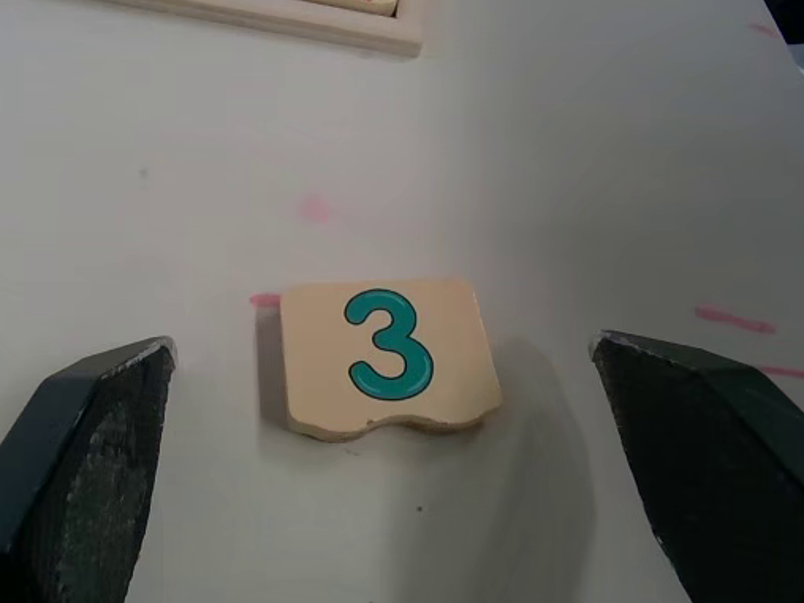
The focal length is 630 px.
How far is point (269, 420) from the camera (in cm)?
9.9
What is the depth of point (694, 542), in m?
0.07
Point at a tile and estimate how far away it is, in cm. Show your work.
Position in the image: (382, 353)
Edges: (285, 365), (487, 348)
Apparent size = √((487 - 285)² + (365 - 348)²) = 203 px
Physical size ≈ 3.5 cm
Depth = focal length · physical size / apparent size = 630 · 3.5 / 203 = 10.9 cm
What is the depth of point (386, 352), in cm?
10.6
